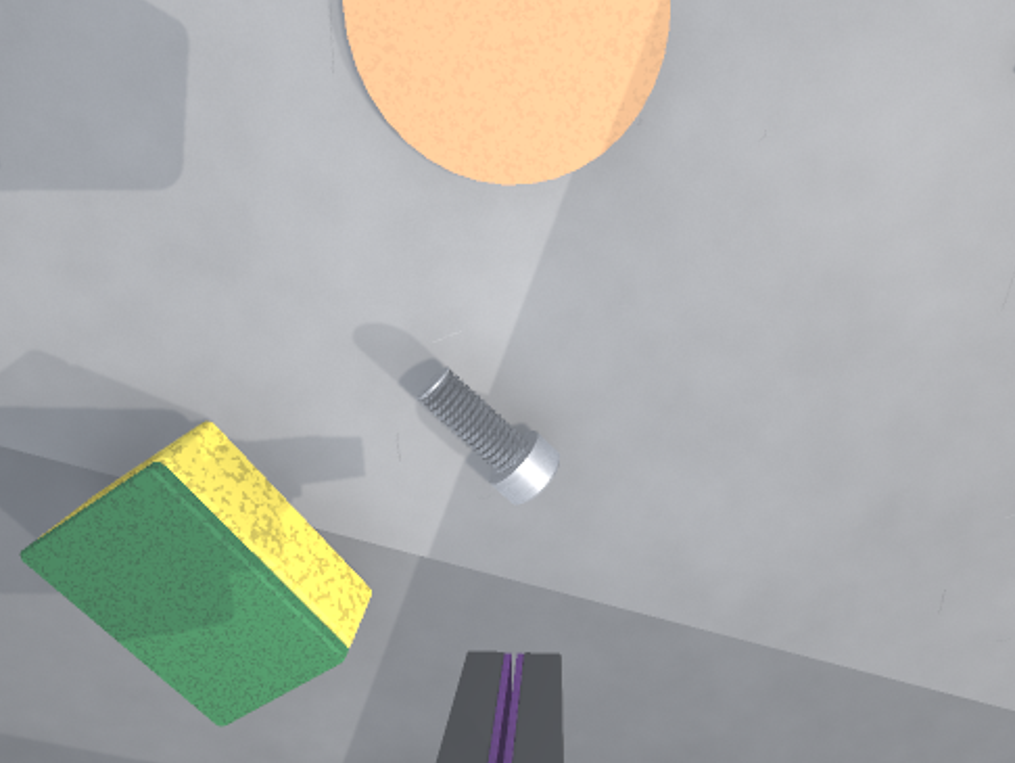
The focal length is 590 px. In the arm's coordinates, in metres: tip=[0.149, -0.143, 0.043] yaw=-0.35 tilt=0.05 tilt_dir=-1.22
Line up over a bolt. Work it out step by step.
Bolt: pixel (493, 437)
Going straight down, the gripper lands at: (533, 448)
Offset right in the image ≈ -0.014 m
Offset up in the image ≈ 0.002 m
Image right, in the arm's axes = (cos(yaw), sin(yaw)) = (cos(-0.35), sin(-0.35)) = (0.939, -0.343)
Image up, in the arm's axes = (-sin(yaw), cos(yaw)) = (0.343, 0.939)
Move = offset right * image right + offset up * image up = -0.014 * (0.939, -0.343) + 0.002 * (0.343, 0.939) = (-0.012, 0.007) m
Goal = tip + move = (0.149, -0.143) + (-0.012, 0.007) = (0.137, -0.136) m
Length of the move = sqrt((-0.012)^2 + 0.007^2) = 0.014 m
Already lined up (within 0.02 m)? 0.014 < 0.02, so yes
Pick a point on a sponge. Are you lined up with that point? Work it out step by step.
Sponge: pixel (207, 577)
Going straight down, the gripper lands at: (533, 448)
Offset right in the image ≈ -0.109 m
Offset up in the image ≈ -0.042 m
Image right, in the arm's axes = (cos(yaw), sin(yaw)) = (cos(-0.35), sin(-0.35)) = (0.939, -0.343)
Image up, in the arm's axes = (-sin(yaw), cos(yaw)) = (0.343, 0.939)
Move = offset right * image right + offset up * image up = -0.109 * (0.939, -0.343) + (-0.042) * (0.343, 0.939) = (-0.117, -0.002) m
Goal = tip + move = (0.149, -0.143) + (-0.117, -0.002) = (0.032, -0.145) m
Length of the move = sqrt((-0.117)^2 + (-0.002)^2) = 0.117 m
Lined up (within 0.02 m)? 0.117 >= 0.02, so no
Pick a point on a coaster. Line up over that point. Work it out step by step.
Coaster: pixel (506, 9)
Going straight down, the gripper lands at: (533, 448)
Offset right in the image ≈ -0.008 m
Offset up in the image ≈ 0.135 m
Image right, in the arm's axes = (cos(yaw), sin(yaw)) = (cos(-0.35), sin(-0.35)) = (0.939, -0.343)
Image up, in the arm's axes = (-sin(yaw), cos(yaw)) = (0.343, 0.939)
Move = offset right * image right + offset up * image up = -0.008 * (0.939, -0.343) + 0.135 * (0.343, 0.939) = (0.039, 0.130) m
Goal = tip + move = (0.149, -0.143) + (0.039, 0.130) = (0.188, -0.013) m
Length of the move = sqrt(0.039^2 + 0.130^2) = 0.136 m
Already lined up (within 0.02 m)? 0.136 >= 0.02, so no
